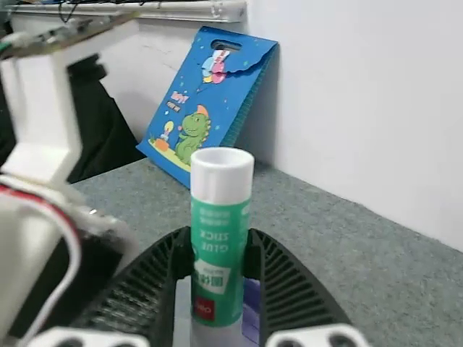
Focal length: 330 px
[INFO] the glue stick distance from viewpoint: 105 millimetres.
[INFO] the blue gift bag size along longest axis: 274 millimetres.
